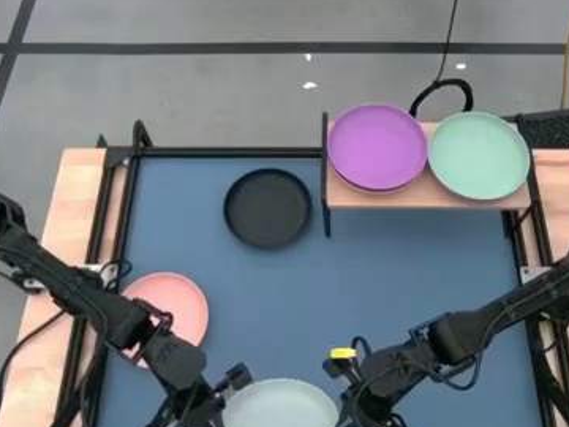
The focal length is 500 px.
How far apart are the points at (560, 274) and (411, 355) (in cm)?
21.7
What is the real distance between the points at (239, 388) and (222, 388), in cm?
3.6
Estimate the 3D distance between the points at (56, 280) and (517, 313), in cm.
62.0
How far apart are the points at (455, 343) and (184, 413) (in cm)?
38.6
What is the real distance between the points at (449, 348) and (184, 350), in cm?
36.1
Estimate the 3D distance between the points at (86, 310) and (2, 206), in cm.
18.8
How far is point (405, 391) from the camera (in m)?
0.73
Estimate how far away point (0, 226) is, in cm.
71.1
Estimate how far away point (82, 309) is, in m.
0.69
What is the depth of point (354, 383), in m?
0.78
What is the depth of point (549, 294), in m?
0.65
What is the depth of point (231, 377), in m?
0.77
